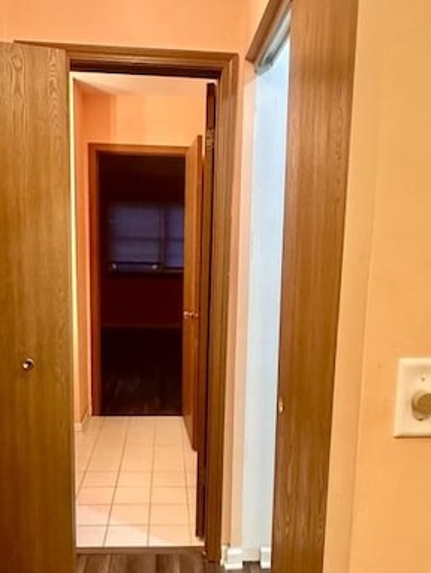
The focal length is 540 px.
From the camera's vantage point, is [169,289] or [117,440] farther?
[169,289]

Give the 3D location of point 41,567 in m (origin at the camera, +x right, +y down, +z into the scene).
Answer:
(-0.74, 1.20, 2.18)

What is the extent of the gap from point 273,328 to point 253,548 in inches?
41.3

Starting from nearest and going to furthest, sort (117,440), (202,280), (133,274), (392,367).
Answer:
(392,367) < (202,280) < (117,440) < (133,274)

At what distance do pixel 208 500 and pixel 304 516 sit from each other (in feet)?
3.97

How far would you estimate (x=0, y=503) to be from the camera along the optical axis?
2117mm

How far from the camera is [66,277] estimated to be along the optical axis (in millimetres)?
2148

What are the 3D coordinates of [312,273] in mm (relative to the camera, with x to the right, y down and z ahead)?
(241, -27, 1377)

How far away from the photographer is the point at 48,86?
2.07 metres

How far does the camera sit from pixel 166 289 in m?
7.83

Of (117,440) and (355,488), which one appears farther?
(117,440)

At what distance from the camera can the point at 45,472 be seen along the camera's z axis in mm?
2154

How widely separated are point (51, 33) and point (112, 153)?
214 cm

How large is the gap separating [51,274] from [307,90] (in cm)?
119

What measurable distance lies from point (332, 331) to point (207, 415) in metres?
1.46

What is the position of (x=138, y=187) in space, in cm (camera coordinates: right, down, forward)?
(-112, -138, 789)

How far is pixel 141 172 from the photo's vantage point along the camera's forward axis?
7268mm

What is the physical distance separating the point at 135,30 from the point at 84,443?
273cm

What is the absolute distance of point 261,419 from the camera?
95.7 inches

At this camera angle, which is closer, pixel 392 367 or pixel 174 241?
pixel 392 367

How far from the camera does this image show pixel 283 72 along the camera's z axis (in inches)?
93.5

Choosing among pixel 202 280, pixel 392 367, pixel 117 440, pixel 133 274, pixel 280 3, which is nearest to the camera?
pixel 392 367

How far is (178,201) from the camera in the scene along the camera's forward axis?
26.3ft
